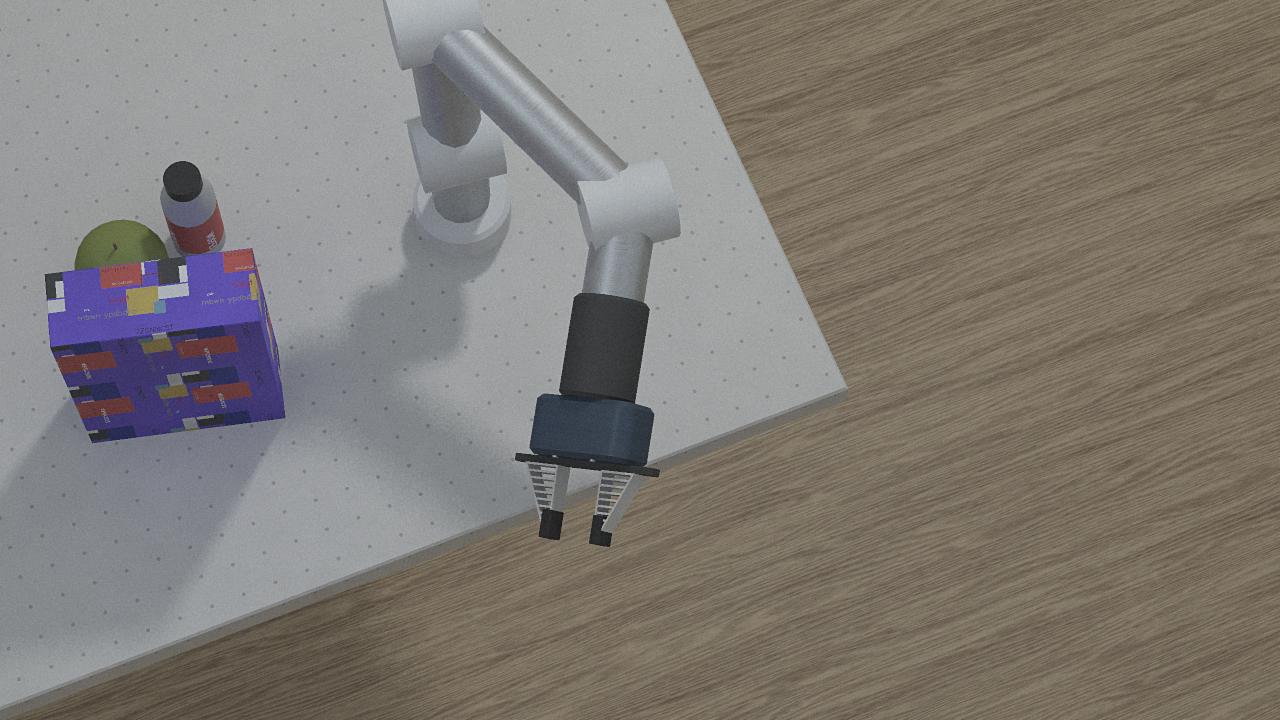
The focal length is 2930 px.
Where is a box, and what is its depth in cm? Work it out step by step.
Pixel: (166, 345)
Opposite edges: (56, 360), (273, 332)
Apparent span = √((273 − 56)² + (360 − 332)²) = 219 px
True span ≈ 16.4 cm
Depth = focal length × true span ÷ apparent span = 2930 × 16.4 ÷ 219 = 219.4 cm
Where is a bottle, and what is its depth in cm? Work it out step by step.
Pixel: (191, 211)
Opposite edges: (164, 215), (216, 201)
Apparent span = √((216 − 164)² + (215 − 201)²) = 54 px
True span ≈ 4.3 cm
Depth = focal length × true span ÷ apparent span = 2930 × 4.3 ÷ 54 = 233.3 cm
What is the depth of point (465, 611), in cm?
328.6
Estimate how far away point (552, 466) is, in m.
2.183
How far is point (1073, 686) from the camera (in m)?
3.263
